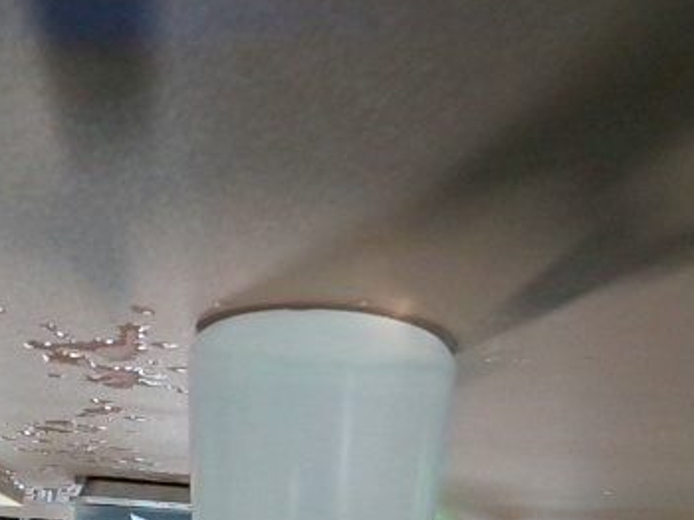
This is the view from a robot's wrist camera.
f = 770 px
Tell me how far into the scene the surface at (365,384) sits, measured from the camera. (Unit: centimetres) About 17.5 centimetres from the camera.
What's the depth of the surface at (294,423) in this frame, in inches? About 6.8 inches from the camera.
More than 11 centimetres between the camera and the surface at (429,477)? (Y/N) Y.
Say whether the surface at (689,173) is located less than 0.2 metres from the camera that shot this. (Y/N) Y.
